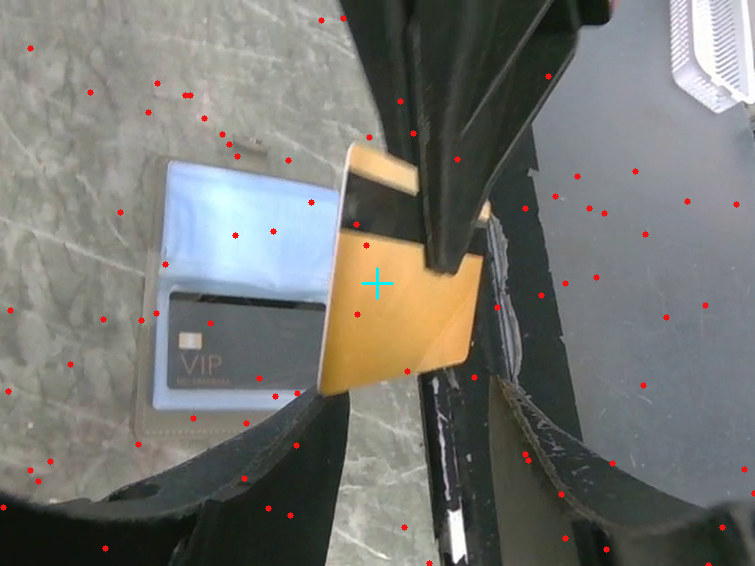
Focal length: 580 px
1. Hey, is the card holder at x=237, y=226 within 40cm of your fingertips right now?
yes
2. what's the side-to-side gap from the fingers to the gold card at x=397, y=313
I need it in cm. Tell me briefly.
It's 0.5cm left.
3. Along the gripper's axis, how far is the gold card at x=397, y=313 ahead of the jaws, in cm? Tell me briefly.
1.1cm forward.
